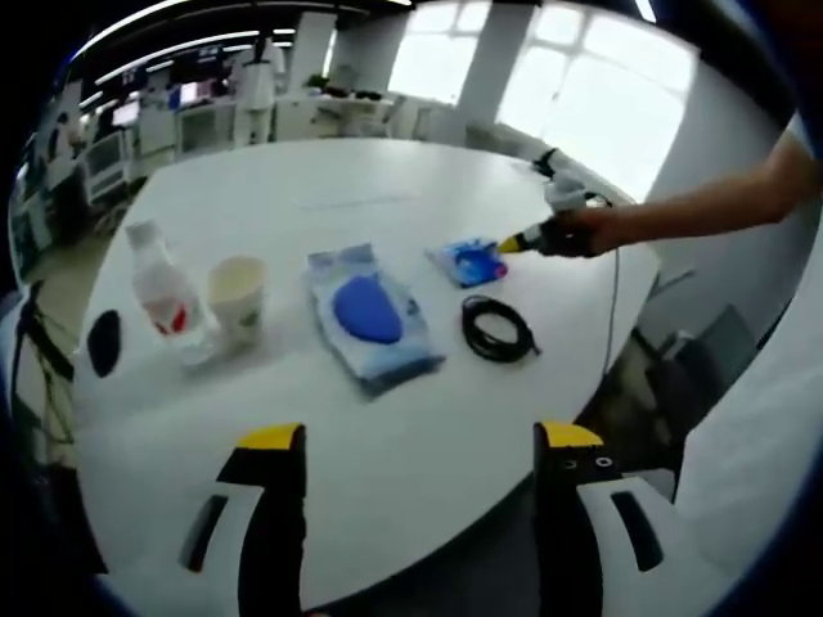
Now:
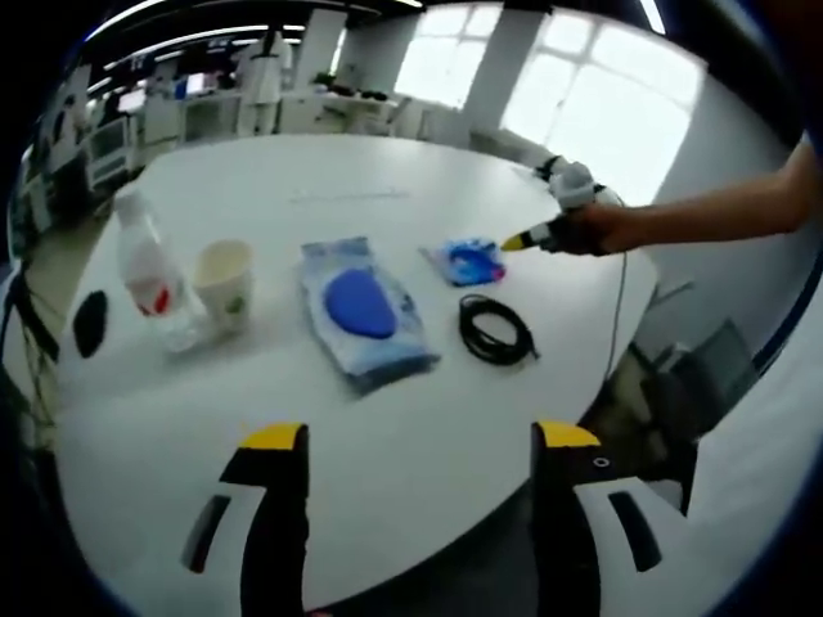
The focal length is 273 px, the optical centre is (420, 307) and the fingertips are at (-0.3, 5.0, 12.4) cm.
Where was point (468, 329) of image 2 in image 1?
[471, 330]
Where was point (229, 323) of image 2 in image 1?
[243, 335]
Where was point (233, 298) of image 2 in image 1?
[248, 314]
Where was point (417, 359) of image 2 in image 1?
[423, 361]
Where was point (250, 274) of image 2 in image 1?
[263, 290]
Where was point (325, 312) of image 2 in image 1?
[335, 320]
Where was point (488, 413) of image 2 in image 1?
[491, 410]
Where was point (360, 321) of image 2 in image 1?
[368, 327]
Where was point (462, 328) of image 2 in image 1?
[465, 329]
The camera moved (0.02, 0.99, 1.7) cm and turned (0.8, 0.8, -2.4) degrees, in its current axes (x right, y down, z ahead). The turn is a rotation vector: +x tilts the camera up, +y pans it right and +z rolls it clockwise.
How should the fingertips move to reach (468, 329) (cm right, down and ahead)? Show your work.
Same point in image 1: (471, 330)
Lens distortion: small
Corrected for the turn = (471, 330) rotated by (-0.8, -0.8, 2.4) degrees = (466, 336)
Shift in y = 336 - 329 = 7 px, too small to triangulate
Depth by eye: about 33.9 cm
Right of the camera: about 6.1 cm
Down from the camera: about 2.8 cm
From the fingertips = (right, down, depth) - fingertips = (6.1, 2.8, 33.9) - (-0.3, 5.0, 12.4) = (6.4, -2.2, 21.5) cm
Is that point where the fingertips would close? no
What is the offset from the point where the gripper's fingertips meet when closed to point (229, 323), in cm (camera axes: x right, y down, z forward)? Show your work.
Same point in image 1: (243, 335)
Lens distortion: too large to triangulate
Depth by eye: about 23.0 cm
Right of the camera: about -19.5 cm
Down from the camera: about 1.6 cm
From the fingertips = (right, down, depth) - fingertips = (-19.5, 1.6, 23.0) - (-0.3, 5.0, 12.4) = (-19.2, -3.4, 10.6) cm
Is that point where the fingertips would close? no
